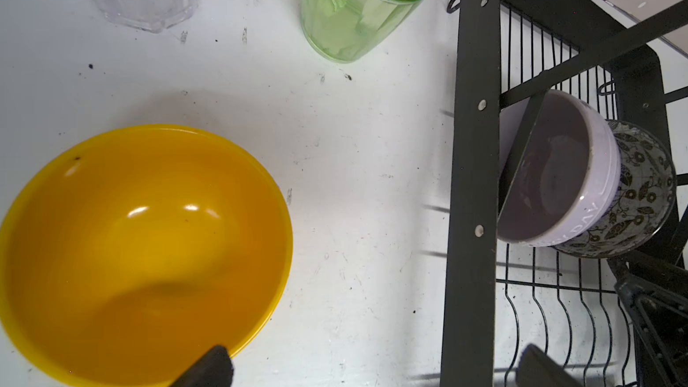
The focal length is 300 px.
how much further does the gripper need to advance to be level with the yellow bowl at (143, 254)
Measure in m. Estimated 0.076 metres.
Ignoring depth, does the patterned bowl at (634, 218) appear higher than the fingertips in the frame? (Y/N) Y.
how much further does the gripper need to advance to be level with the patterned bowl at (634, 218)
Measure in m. Estimated 0.162 metres.
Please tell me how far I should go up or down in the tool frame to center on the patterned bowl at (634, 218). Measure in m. The gripper should go 0.053 metres down.
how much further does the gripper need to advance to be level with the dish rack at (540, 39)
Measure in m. Estimated 0.335 metres.
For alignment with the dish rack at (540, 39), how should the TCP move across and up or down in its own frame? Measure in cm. Move 20.9 centimetres right and 7.7 centimetres up.
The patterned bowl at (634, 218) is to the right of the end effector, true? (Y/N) Y
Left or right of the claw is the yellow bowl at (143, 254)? Left.
